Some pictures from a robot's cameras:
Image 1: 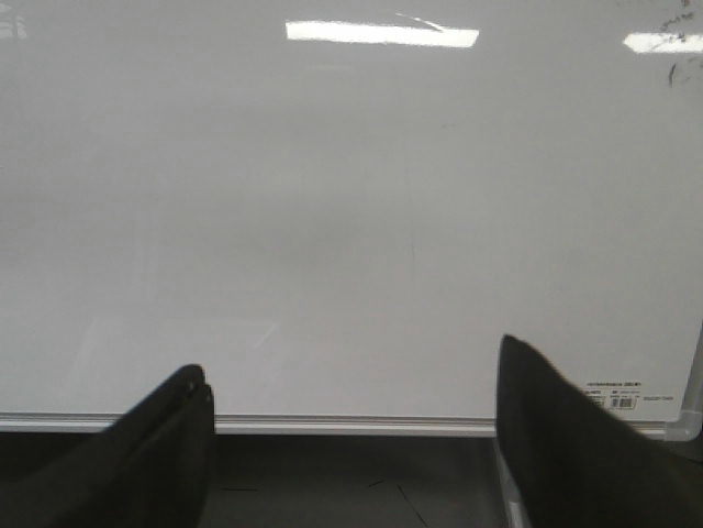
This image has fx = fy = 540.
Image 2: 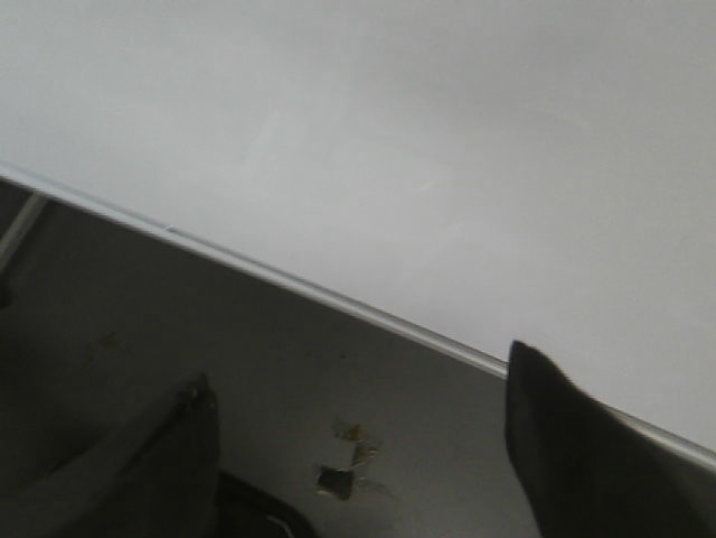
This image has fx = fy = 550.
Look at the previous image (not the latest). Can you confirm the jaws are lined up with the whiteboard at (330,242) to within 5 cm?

no

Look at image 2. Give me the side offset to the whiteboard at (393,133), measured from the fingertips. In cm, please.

1.9 cm to the right

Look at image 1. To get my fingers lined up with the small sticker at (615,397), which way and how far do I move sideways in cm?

22.2 cm to the right

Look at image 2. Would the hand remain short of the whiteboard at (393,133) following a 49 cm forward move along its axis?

no

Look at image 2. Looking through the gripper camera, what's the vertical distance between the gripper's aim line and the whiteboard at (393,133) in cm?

2.2 cm up

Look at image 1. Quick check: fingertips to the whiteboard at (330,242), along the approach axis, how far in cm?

around 28.9 cm

